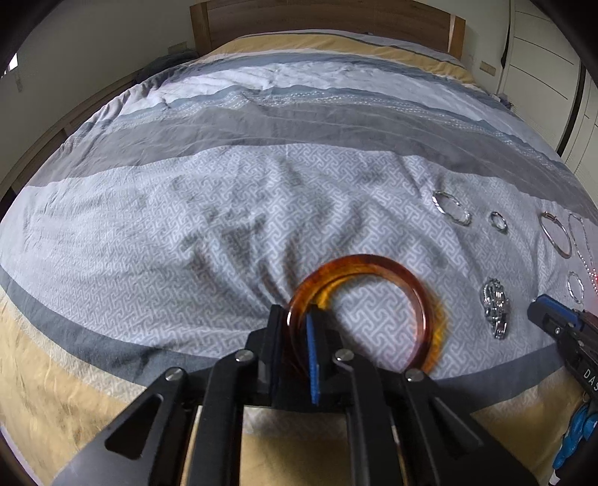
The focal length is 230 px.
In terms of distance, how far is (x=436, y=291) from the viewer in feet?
0.356

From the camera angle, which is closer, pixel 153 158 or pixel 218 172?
pixel 218 172

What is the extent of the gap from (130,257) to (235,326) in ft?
0.305

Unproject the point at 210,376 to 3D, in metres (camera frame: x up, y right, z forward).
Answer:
(-0.041, -0.028, 0.064)

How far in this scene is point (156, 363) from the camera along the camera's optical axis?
9.1 cm

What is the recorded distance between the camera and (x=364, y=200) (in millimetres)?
149

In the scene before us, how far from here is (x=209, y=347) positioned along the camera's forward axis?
0.096 meters

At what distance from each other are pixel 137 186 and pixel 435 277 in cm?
25.1

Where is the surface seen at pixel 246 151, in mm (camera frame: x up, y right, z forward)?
(89, -44, 188)

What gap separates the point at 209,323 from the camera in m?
0.103

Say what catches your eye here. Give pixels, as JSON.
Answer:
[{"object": "amber bangle", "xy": [373, 269]}]

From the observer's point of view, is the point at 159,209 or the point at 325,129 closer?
the point at 159,209

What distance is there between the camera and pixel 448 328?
96 millimetres

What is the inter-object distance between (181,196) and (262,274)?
9.8cm

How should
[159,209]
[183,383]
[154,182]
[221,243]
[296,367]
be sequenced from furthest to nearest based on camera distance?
[154,182]
[159,209]
[221,243]
[296,367]
[183,383]

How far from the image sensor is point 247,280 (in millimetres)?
116

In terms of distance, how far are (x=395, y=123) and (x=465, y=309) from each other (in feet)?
0.753

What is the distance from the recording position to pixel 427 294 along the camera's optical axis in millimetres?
108
